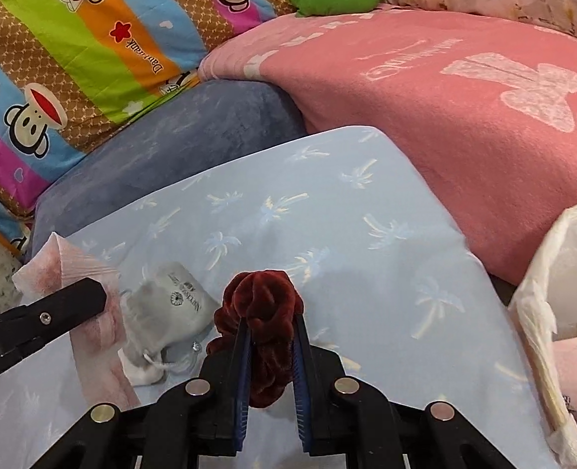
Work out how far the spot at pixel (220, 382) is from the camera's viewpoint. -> 78mm
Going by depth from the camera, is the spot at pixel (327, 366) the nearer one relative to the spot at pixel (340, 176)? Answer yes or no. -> Yes
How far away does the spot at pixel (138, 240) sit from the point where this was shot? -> 376mm
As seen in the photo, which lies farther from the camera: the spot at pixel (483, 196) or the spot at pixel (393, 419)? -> The spot at pixel (483, 196)
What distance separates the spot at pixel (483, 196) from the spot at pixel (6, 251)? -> 1128mm
